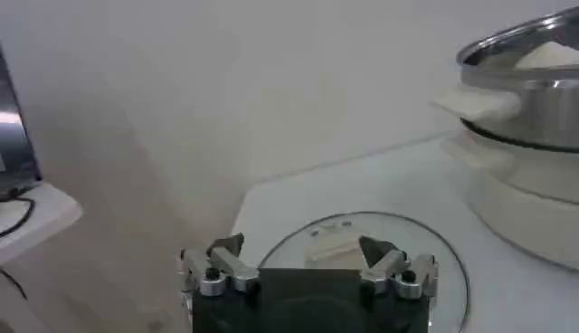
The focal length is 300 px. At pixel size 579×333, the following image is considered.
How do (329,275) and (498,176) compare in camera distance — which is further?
(498,176)

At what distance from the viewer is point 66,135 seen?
29.82 inches

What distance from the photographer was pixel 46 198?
431 millimetres

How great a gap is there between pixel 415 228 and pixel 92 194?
2.736 ft

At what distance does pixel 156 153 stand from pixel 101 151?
0.152 metres

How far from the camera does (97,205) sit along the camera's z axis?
84.7 centimetres

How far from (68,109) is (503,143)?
0.876 metres

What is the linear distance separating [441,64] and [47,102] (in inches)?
35.81

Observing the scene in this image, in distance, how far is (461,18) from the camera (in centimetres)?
56.5

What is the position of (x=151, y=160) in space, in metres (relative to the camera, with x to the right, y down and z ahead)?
(-0.350, -0.016, 0.764)

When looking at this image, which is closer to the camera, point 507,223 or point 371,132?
point 507,223

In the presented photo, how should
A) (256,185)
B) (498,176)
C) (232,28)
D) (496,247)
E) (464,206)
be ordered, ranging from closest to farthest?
(498,176)
(496,247)
(464,206)
(232,28)
(256,185)

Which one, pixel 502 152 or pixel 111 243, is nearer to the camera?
pixel 502 152

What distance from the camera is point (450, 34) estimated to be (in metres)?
0.577

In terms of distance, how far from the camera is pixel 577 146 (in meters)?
0.245

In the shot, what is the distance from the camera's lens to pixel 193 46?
0.634 m

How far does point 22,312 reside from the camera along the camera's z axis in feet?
2.971

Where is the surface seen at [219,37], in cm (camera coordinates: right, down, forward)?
(-14.2, -27.0, 62.1)

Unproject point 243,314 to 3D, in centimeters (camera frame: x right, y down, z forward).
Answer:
(-1.6, 5.4, 10.9)

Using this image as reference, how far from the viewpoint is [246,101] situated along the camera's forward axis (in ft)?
2.211

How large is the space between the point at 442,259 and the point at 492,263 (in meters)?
0.053

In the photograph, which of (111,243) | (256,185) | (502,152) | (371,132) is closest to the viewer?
(502,152)

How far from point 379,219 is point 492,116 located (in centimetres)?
24.9
